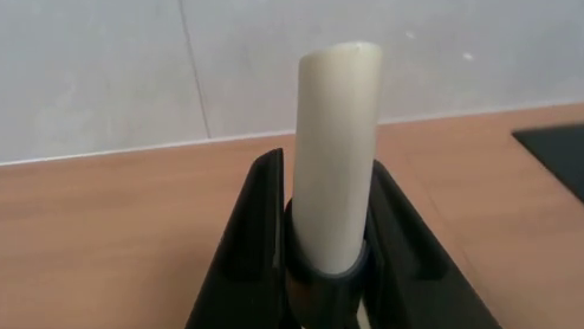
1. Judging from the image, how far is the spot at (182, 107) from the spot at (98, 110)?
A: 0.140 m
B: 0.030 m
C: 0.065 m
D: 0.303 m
A
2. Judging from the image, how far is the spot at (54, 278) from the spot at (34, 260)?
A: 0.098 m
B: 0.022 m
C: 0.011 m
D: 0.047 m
D
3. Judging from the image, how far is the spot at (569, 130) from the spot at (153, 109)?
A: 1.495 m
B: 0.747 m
B
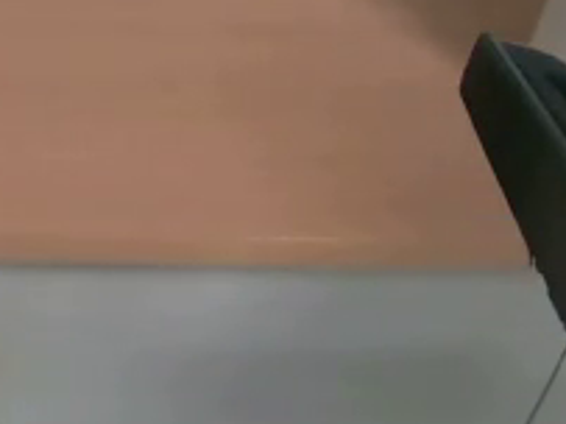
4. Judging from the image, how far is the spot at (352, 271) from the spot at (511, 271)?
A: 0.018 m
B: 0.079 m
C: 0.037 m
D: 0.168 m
B
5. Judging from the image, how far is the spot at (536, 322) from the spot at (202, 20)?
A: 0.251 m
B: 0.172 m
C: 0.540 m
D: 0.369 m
A
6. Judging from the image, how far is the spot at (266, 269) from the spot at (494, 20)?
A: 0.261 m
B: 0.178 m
A
